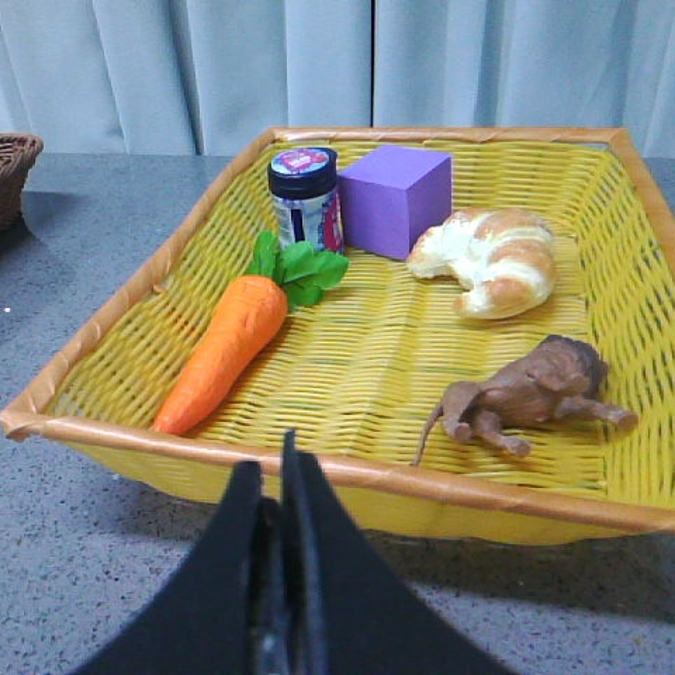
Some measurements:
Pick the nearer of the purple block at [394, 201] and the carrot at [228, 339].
That's the carrot.
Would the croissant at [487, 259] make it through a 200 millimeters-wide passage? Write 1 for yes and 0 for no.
1
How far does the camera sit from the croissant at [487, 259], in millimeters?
I'd estimate 438 millimeters.
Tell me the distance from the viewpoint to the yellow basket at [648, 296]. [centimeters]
Roughly 36.8 centimeters from the viewpoint.
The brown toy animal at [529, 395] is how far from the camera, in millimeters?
Estimated at 337 millimeters.
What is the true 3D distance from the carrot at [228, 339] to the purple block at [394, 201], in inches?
It comes to 6.9 inches.
